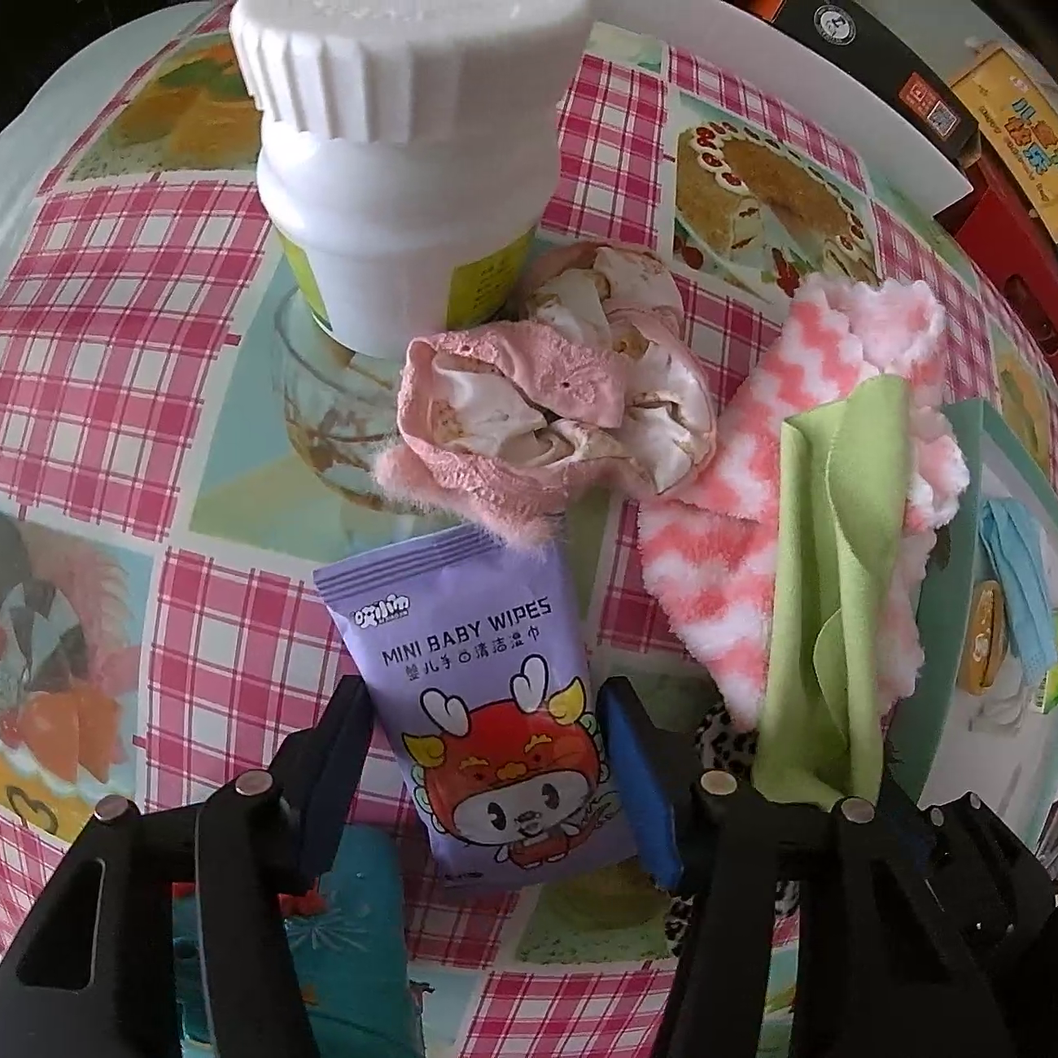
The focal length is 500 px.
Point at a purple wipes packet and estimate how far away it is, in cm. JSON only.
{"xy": [462, 630], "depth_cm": 11.0}
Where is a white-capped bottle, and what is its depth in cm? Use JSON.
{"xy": [408, 167], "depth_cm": 5.3}
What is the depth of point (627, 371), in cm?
11.0
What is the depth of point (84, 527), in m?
0.115
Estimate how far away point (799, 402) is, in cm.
11.0
